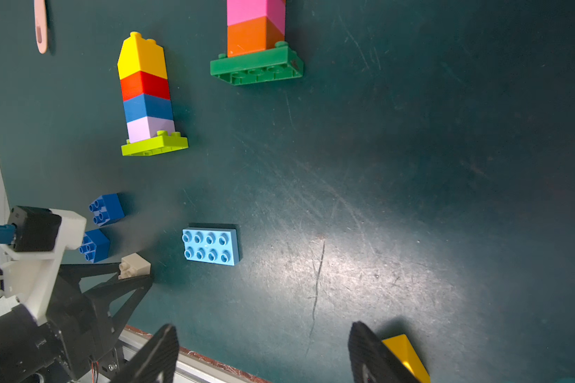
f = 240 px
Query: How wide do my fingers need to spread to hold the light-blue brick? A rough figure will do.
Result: 32mm
